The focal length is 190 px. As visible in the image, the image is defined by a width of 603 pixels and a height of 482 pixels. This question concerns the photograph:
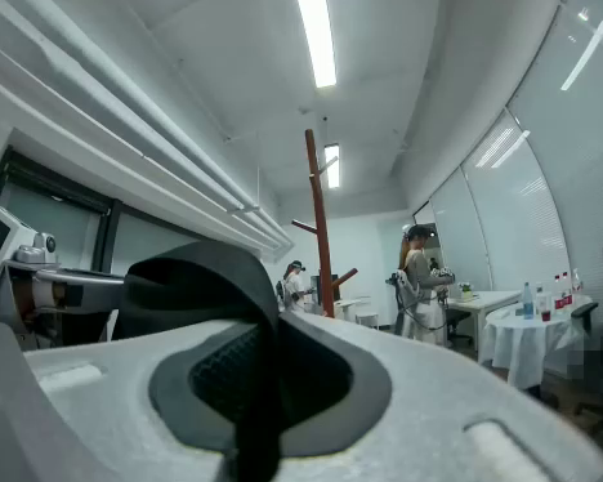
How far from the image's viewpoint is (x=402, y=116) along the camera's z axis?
9.103 feet

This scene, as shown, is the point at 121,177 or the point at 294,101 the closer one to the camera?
the point at 121,177

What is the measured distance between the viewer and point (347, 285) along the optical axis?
14.603 ft

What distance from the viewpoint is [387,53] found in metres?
1.69

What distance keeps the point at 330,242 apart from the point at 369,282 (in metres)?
1.27

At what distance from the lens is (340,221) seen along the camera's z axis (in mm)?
4786

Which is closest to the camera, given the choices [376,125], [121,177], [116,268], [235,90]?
[121,177]

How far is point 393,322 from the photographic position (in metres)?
4.11

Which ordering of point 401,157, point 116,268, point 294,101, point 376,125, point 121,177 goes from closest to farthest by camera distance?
1. point 121,177
2. point 116,268
3. point 294,101
4. point 376,125
5. point 401,157

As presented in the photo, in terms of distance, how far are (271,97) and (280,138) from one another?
0.85 metres

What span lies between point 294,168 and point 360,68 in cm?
233.2

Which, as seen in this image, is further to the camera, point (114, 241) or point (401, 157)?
point (401, 157)

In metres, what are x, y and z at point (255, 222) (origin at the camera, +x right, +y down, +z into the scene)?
(-0.665, -0.269, 2.767)

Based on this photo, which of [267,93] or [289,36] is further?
[267,93]

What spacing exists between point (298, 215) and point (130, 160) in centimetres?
411.1

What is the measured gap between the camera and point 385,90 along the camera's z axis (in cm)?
226.1

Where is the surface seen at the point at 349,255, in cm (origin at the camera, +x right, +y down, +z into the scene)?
(112.7, 35.2, 457.1)

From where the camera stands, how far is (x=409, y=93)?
2.30 metres

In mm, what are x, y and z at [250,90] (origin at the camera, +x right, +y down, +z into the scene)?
(-603, -1917, 1994)

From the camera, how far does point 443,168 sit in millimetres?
2774

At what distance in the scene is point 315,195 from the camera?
0.66 metres

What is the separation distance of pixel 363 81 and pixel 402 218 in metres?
3.27

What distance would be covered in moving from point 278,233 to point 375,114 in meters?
2.67
